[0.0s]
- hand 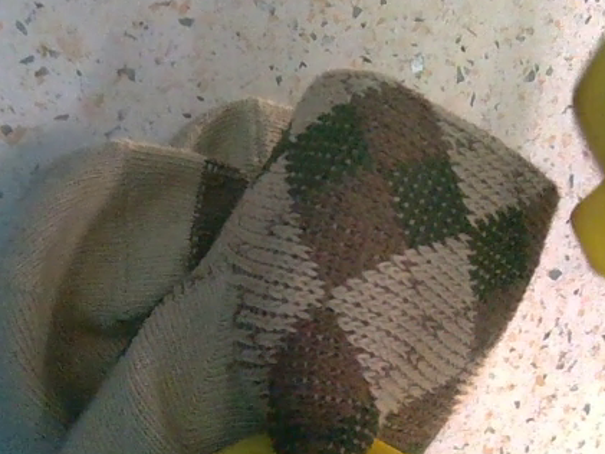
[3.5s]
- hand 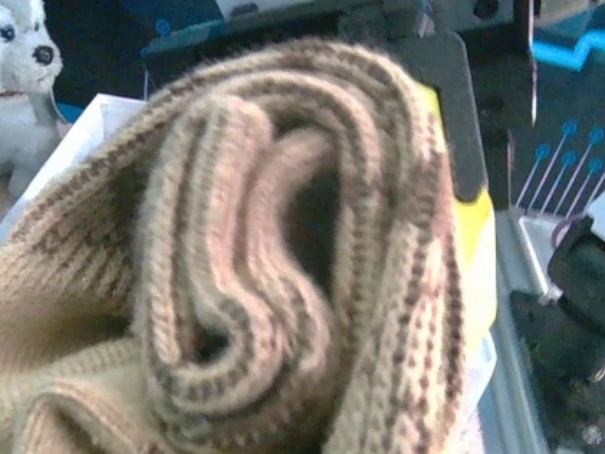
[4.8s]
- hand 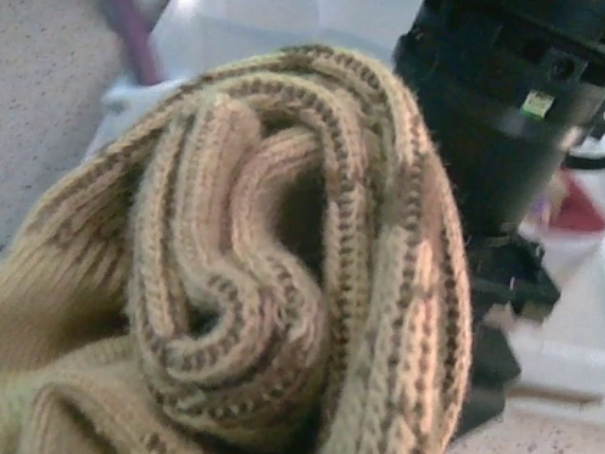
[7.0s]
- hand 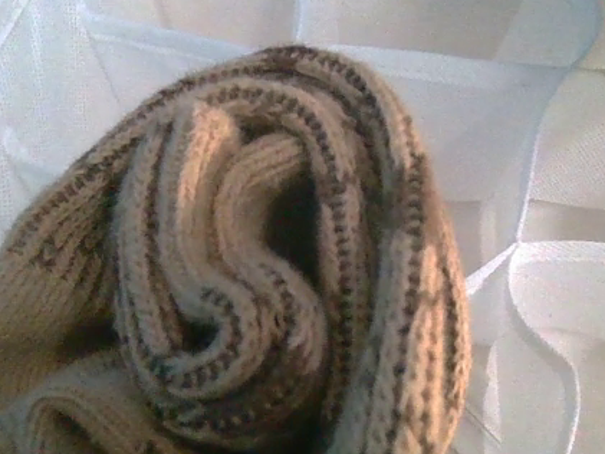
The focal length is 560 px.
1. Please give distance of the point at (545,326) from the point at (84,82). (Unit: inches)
7.3
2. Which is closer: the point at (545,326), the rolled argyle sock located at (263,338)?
rolled argyle sock located at (263,338)
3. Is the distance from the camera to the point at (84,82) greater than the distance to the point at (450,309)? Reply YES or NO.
YES
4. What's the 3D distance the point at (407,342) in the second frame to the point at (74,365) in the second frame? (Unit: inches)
1.5
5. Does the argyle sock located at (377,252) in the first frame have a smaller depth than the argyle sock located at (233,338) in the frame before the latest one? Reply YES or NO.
NO
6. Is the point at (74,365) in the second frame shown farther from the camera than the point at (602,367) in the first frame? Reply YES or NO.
NO
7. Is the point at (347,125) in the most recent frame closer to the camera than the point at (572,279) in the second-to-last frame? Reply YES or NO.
YES
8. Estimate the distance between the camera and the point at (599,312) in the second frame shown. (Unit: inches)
17.2
